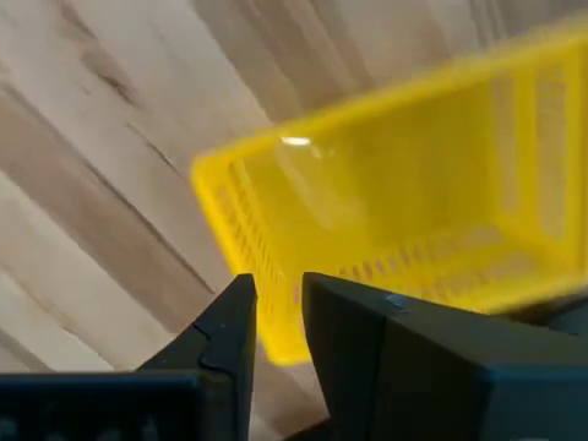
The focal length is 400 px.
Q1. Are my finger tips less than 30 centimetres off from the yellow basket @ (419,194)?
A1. yes

